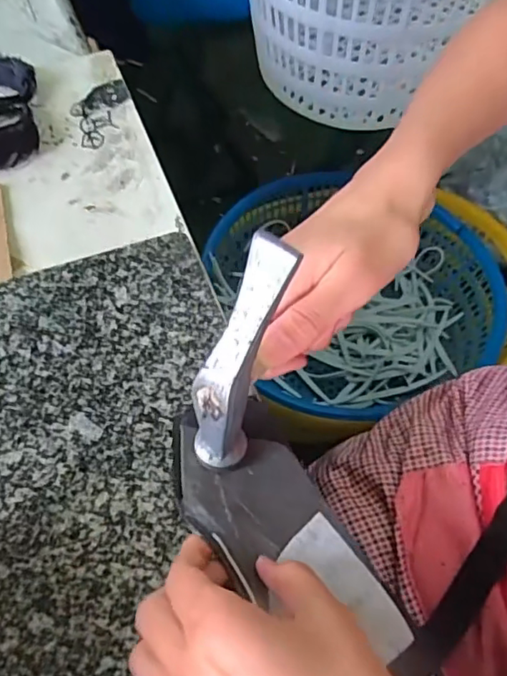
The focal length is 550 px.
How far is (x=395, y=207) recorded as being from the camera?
0.290 metres

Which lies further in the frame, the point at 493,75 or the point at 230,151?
the point at 230,151

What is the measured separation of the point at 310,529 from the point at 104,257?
229 millimetres

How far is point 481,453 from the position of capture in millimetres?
432

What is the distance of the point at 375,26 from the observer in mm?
695

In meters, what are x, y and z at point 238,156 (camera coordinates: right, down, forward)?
(-0.046, -0.513, 1.557)

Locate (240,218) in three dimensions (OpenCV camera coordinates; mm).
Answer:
(-27, -224, 1033)

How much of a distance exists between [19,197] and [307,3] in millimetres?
496

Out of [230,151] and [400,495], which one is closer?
[400,495]

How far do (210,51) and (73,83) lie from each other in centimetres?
118.9

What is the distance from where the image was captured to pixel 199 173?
1.499 metres

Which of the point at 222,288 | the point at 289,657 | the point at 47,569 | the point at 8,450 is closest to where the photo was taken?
the point at 289,657

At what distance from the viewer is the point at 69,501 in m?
0.301

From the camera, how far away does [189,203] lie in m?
1.455

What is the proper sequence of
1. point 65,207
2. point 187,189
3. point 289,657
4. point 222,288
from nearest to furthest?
1. point 289,657
2. point 65,207
3. point 222,288
4. point 187,189

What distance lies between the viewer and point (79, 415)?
326mm

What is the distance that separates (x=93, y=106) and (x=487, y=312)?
0.865 meters

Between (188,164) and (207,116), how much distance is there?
6.03 inches

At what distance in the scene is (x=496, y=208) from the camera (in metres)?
1.195

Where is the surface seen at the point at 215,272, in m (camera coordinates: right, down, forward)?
(-0.071, -0.117, 0.987)

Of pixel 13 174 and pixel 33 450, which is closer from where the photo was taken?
pixel 33 450

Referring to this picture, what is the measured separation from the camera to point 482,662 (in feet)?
1.274

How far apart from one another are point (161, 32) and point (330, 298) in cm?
156.7
